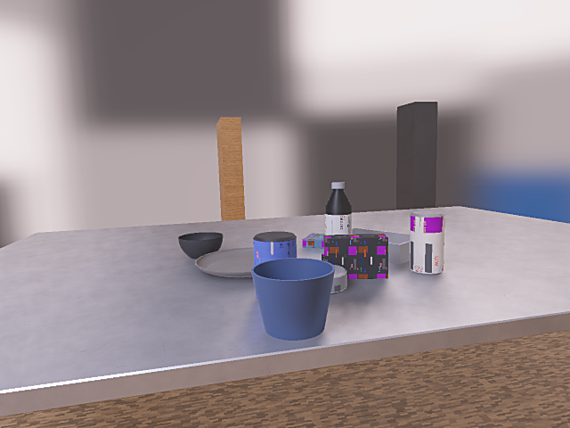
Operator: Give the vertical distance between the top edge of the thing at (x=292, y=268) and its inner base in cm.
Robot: 8 centimeters
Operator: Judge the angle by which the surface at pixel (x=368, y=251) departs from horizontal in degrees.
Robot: 90°
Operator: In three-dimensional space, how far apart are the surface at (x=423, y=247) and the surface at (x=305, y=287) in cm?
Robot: 37 centimeters
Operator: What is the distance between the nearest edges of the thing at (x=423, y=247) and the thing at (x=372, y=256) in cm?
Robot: 6 centimeters
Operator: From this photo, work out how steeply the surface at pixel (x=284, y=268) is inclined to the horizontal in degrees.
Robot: 80°
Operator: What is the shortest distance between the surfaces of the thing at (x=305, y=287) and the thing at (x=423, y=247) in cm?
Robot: 29 centimeters
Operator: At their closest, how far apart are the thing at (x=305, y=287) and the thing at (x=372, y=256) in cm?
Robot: 17 centimeters
